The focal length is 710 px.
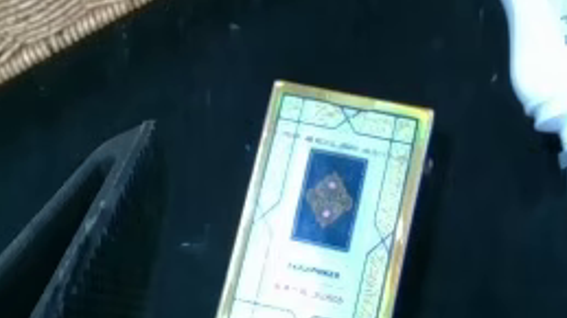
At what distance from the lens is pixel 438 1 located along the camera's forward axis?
0.285 metres

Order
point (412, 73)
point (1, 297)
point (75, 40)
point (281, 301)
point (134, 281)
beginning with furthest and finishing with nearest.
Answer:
point (75, 40)
point (412, 73)
point (281, 301)
point (134, 281)
point (1, 297)

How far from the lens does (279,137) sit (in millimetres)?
265

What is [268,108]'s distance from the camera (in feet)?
0.946

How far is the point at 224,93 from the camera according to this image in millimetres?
293

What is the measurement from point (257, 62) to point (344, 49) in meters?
0.036

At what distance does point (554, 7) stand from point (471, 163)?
0.066 m

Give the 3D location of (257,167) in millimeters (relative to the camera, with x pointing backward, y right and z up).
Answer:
(-264, -9, -3)

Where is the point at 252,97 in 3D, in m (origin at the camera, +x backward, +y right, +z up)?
(-0.291, -0.011, 0.025)

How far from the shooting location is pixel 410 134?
0.842 ft

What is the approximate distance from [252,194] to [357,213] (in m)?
0.039

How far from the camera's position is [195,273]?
27.9 centimetres

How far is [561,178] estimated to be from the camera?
26.1cm

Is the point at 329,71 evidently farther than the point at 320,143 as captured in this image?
Yes

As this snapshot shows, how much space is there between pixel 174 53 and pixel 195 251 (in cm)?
8.2

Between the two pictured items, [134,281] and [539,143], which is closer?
[134,281]

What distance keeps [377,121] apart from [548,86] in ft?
0.205

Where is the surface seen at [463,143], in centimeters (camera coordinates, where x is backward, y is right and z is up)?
(-27.1, 7.1, 0.6)

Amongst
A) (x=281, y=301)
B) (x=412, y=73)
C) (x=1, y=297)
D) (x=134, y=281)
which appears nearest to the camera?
(x=1, y=297)

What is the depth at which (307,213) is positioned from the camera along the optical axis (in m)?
0.257

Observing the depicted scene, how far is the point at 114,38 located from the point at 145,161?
20.6 cm

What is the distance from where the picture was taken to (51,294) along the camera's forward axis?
8.7cm
